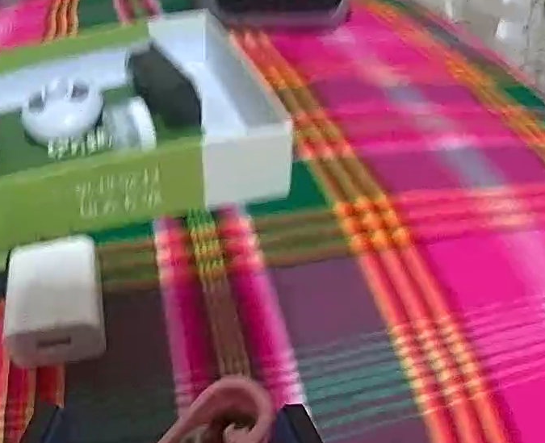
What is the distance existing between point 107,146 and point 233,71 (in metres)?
0.078

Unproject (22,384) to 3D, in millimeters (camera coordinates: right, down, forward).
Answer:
(-81, 53, 141)

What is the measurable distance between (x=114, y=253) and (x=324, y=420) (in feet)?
0.336

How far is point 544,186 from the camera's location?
0.778 feet

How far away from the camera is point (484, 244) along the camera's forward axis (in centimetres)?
20.1

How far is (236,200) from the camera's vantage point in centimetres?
20.8

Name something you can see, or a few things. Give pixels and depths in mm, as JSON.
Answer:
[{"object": "box", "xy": [9, 211], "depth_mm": 172}]

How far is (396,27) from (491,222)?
0.806 feet

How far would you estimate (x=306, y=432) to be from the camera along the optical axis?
0.097m

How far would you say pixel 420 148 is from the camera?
0.822 feet

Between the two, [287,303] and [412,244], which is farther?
[412,244]

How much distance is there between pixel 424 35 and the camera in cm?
38.4

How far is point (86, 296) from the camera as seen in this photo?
14.8 centimetres

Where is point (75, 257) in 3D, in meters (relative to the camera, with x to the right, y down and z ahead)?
(-0.067, 0.011, 0.160)

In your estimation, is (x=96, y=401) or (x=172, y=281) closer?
(x=96, y=401)

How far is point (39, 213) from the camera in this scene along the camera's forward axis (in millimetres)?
179

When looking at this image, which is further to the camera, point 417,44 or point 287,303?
point 417,44

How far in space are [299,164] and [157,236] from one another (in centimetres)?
7.7
